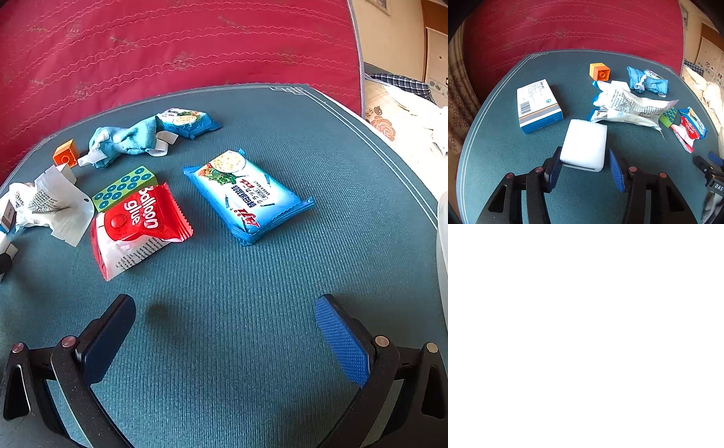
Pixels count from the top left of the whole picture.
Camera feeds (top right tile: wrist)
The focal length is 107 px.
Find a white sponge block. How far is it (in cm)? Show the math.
Location: (585, 143)
Opposite edges: (564, 141), (605, 149)
Apparent size = √((605 − 564)² + (149 − 141)²) = 42 px
True size ≈ 4.3 cm
Depth = focal length × true size ÷ apparent size = 107 × 4.3 ÷ 42 = 11.0 cm
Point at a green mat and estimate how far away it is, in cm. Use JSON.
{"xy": [499, 146], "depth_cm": 12.2}
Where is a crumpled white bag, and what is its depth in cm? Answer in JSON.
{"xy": [625, 106], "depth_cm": 13.3}
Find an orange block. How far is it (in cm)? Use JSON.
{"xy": [599, 71], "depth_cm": 21.2}
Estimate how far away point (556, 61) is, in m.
0.30
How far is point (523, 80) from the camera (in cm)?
22.8
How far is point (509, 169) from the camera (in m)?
0.11
